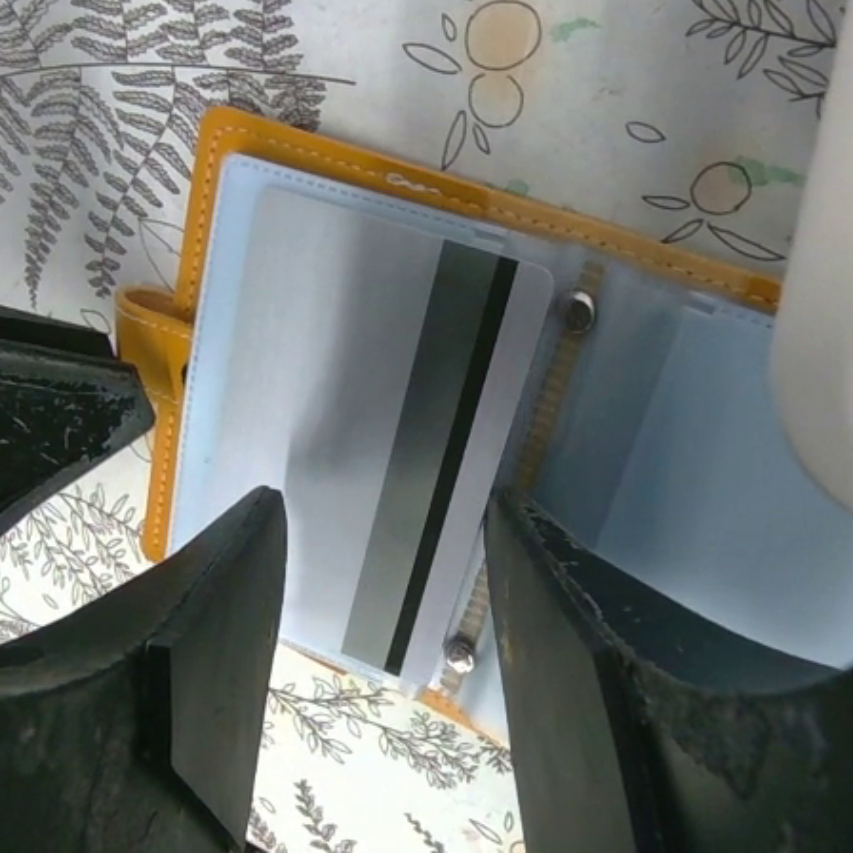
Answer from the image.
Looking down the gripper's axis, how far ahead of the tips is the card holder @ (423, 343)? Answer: Roughly 18 mm ahead of the tips.
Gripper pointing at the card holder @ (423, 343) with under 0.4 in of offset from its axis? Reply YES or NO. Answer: NO
